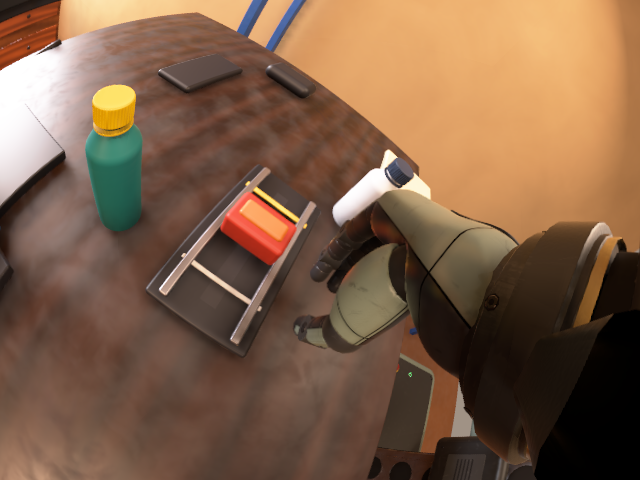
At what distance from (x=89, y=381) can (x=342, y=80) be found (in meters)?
1.016

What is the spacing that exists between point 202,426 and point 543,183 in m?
1.249

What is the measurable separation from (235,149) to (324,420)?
29.9cm

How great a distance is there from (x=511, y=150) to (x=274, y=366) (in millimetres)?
1052

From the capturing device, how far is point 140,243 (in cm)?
17.4

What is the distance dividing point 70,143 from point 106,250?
0.448 ft

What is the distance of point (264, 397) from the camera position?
0.568 ft

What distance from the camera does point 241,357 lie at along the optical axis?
0.170 meters

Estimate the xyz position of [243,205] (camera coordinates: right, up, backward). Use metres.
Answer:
(-0.059, 0.027, -0.191)

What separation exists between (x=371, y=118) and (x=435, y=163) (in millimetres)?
309

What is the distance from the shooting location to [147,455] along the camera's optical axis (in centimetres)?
10.2

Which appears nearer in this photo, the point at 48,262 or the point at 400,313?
the point at 400,313

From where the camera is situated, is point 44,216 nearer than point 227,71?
Yes

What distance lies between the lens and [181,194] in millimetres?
215

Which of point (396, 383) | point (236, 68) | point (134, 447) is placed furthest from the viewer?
point (396, 383)

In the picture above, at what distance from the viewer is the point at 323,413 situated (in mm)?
190

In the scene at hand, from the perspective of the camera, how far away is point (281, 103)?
1.254ft

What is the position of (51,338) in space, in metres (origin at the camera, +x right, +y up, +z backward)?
(-0.190, -0.070, -0.099)

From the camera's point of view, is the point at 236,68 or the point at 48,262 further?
the point at 236,68

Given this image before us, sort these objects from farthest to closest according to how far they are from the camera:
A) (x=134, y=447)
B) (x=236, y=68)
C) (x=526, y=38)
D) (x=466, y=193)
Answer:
(x=466, y=193), (x=526, y=38), (x=236, y=68), (x=134, y=447)

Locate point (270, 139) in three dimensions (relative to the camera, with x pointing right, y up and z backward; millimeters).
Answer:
(-66, 135, -322)

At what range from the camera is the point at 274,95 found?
1.261ft

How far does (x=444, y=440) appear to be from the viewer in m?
0.367
